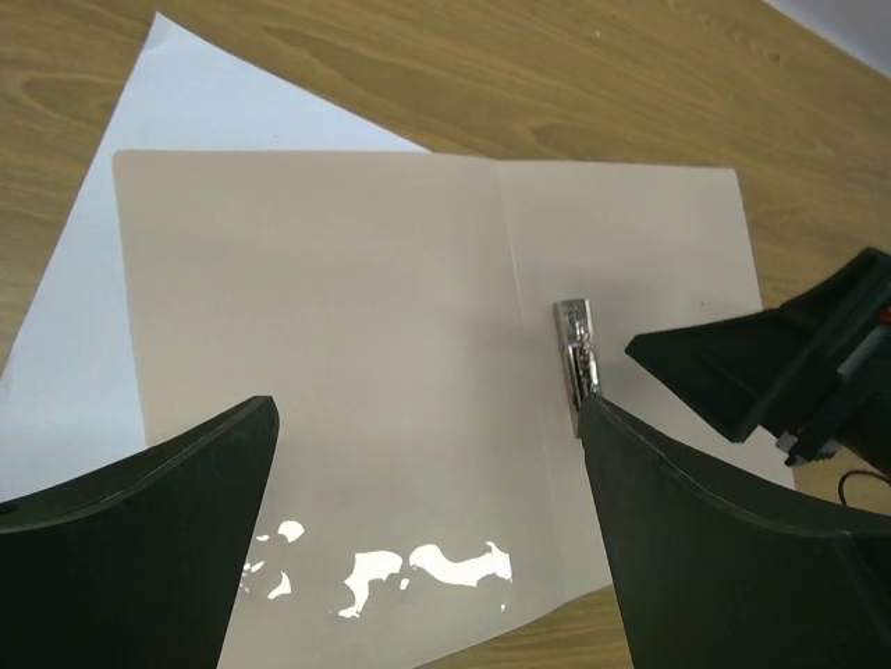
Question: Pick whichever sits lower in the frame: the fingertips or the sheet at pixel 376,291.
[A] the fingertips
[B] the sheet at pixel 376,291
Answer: A

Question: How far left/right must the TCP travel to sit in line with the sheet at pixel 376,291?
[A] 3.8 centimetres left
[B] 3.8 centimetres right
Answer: A

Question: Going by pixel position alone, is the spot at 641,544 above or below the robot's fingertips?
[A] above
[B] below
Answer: B

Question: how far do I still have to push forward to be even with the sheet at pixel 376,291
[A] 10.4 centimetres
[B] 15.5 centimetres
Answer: B

